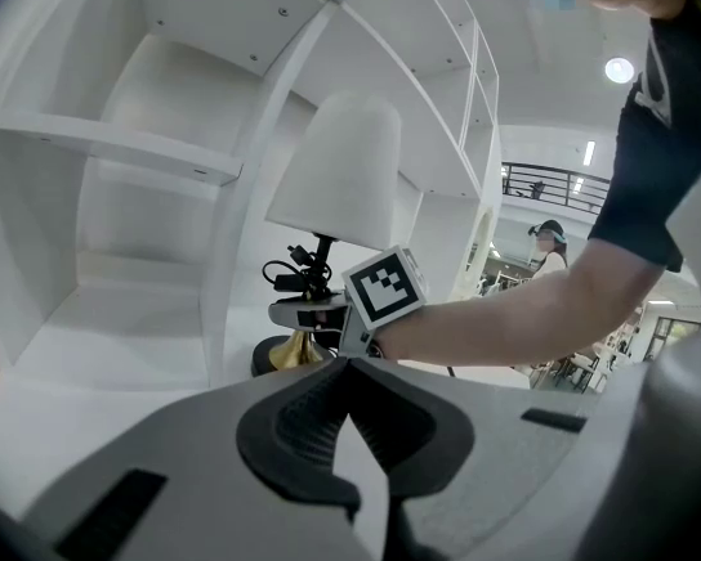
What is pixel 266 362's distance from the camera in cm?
25.1

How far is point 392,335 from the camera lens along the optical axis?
20.7 centimetres

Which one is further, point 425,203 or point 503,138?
point 503,138

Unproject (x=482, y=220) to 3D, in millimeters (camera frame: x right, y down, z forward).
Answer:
(1174, -519, 1483)

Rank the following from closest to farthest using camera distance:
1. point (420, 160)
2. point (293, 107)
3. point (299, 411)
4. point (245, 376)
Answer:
1. point (299, 411)
2. point (245, 376)
3. point (293, 107)
4. point (420, 160)

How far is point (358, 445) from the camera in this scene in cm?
20.2

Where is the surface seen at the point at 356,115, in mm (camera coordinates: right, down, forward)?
(6, -171, 162)

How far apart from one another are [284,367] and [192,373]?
122 mm

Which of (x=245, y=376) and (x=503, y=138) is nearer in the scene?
(x=245, y=376)

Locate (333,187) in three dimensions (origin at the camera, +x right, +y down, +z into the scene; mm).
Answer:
(-16, -87, 169)

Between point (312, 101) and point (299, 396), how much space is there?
0.525m

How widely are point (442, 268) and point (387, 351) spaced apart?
22.43 inches

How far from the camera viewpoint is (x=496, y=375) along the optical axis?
0.462 metres

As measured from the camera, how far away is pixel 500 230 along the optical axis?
3953 millimetres

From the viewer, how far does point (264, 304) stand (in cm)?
46.0

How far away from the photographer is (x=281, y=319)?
234 mm

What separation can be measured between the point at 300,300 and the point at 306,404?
0.600ft

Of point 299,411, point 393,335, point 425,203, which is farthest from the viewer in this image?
point 425,203

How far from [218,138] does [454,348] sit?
0.495m

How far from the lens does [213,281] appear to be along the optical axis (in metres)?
0.172

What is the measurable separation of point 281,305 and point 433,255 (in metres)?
0.638

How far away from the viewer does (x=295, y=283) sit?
0.868 ft
